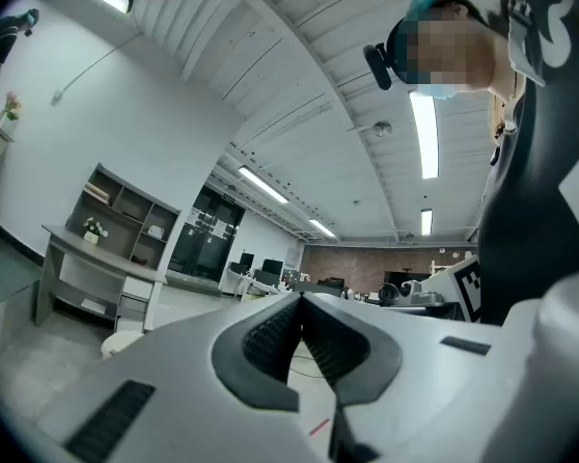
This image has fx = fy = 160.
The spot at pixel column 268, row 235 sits 5.760 m from the camera.
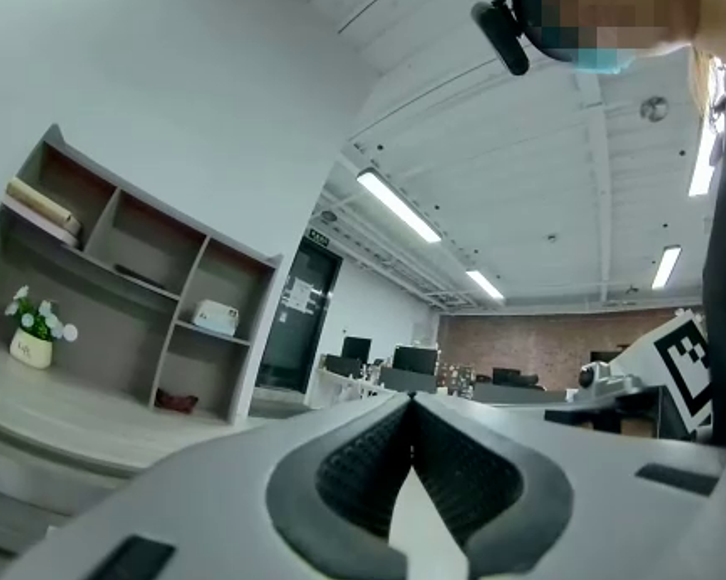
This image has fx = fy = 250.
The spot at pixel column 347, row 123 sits 1.374 m from the camera.
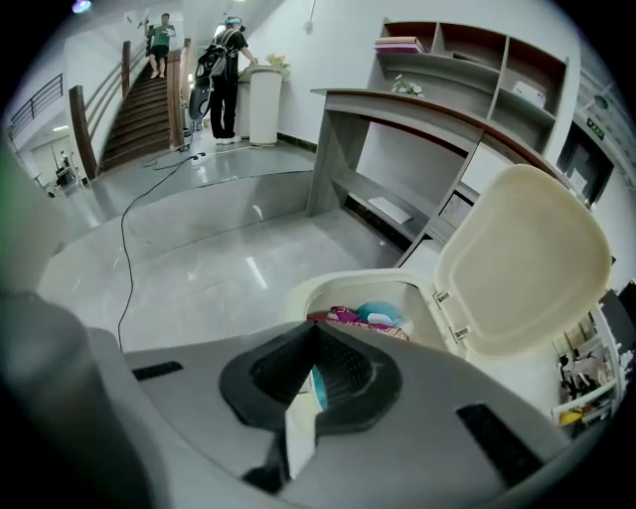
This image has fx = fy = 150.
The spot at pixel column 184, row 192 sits 0.530 m from the camera.
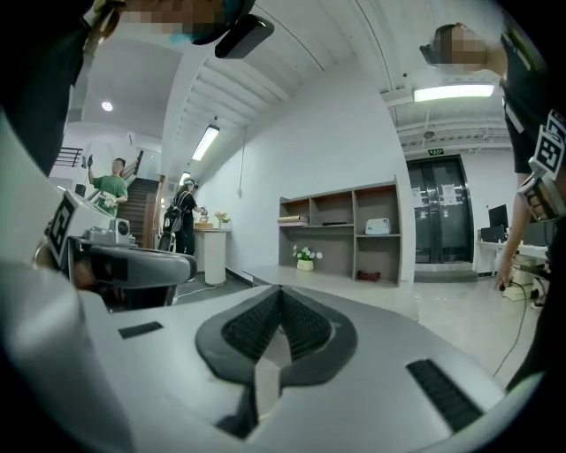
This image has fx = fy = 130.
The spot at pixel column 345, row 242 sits 0.915 m from the camera.
